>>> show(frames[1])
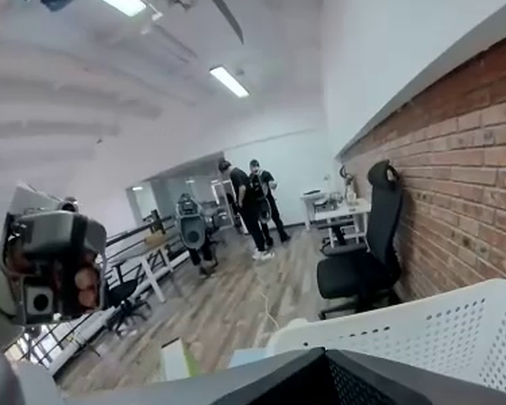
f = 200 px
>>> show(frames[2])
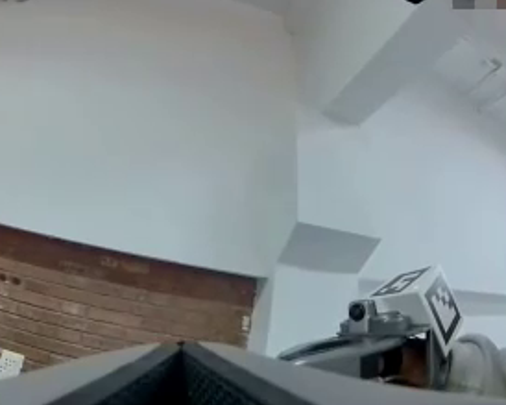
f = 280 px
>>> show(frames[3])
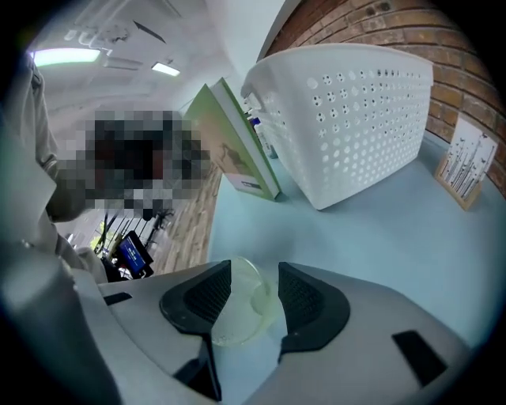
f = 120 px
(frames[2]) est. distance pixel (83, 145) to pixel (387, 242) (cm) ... 156
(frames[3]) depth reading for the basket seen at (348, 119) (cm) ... 9
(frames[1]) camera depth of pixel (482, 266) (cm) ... 35
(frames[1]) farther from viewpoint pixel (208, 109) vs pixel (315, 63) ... pixel (208, 109)
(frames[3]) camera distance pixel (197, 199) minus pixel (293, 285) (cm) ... 230
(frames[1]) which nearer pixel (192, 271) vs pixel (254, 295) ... pixel (254, 295)
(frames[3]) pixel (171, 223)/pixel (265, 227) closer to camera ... pixel (265, 227)
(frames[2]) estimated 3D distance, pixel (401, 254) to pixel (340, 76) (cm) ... 96
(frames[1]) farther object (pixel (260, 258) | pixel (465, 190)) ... pixel (260, 258)
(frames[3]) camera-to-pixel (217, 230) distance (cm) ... 30
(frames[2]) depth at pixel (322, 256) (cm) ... 117
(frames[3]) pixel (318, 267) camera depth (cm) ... 15
